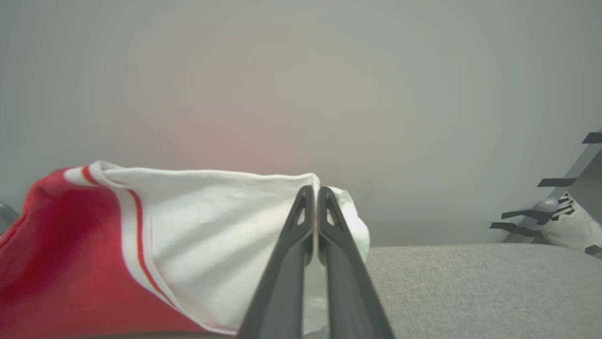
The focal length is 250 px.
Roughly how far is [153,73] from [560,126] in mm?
565

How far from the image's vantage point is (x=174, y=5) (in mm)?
264

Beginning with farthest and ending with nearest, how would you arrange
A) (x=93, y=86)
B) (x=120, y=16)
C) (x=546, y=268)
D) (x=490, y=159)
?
(x=490, y=159) > (x=93, y=86) > (x=120, y=16) > (x=546, y=268)

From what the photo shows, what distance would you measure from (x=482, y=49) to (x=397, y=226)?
0.328 metres

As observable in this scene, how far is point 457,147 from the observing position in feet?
1.183

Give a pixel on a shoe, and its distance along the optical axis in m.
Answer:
(573, 230), 0.483 m

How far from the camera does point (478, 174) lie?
39.2 cm

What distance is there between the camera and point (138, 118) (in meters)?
0.356

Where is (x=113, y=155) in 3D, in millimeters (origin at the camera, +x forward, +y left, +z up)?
(402, 307, 23)

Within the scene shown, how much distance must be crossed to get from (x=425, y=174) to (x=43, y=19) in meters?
0.554

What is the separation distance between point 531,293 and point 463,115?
0.733 ft

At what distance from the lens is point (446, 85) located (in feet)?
0.994

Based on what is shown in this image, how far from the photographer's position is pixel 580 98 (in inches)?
11.82

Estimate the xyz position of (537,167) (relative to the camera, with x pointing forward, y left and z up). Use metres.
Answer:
(0.377, -0.386, 0.004)

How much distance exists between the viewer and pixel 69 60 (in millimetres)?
307

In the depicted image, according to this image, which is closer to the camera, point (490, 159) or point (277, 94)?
point (277, 94)

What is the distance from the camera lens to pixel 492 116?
325 millimetres

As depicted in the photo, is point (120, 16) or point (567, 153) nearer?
point (120, 16)
